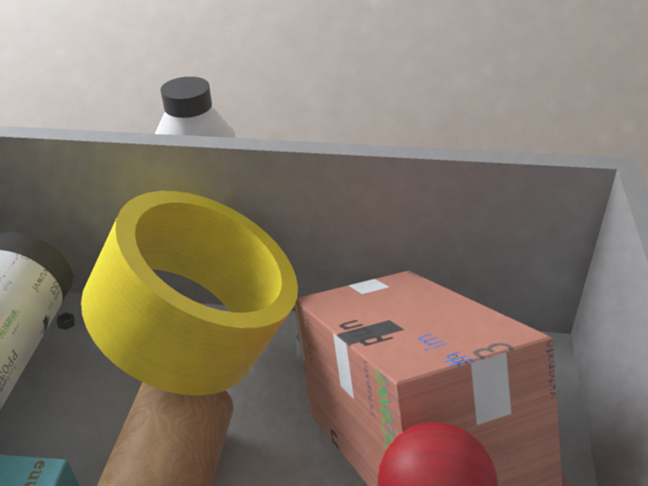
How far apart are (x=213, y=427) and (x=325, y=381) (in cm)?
5.7

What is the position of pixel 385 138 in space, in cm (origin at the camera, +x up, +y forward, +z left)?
(12.2, 81.8, -7.3)

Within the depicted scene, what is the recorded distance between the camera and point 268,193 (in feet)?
1.255

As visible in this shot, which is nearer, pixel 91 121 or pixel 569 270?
pixel 569 270

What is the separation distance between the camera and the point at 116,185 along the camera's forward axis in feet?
1.294

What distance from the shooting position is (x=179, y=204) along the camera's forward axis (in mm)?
356

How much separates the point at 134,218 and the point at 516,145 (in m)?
0.565

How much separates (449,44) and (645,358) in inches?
20.36

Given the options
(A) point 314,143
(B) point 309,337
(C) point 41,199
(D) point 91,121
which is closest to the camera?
(B) point 309,337

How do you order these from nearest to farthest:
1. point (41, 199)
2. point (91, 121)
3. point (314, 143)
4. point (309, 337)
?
point (309, 337)
point (314, 143)
point (41, 199)
point (91, 121)

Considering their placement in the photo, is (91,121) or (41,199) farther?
(91,121)

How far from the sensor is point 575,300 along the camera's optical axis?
398 millimetres

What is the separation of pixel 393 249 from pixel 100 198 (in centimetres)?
17.1

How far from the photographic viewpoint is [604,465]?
12.93 inches

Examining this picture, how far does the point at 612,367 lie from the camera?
0.326 m

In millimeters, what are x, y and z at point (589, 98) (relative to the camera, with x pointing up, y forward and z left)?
(153, 738, -282)

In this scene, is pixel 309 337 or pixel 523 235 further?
pixel 523 235

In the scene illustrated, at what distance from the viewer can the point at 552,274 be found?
38.9 centimetres

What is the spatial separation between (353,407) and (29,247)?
19.4cm

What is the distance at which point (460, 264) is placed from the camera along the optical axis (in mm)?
394

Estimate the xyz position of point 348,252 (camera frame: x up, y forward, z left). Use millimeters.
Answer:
(-5, 400, -14)

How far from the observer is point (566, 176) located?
0.349m

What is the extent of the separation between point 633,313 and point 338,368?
0.428ft
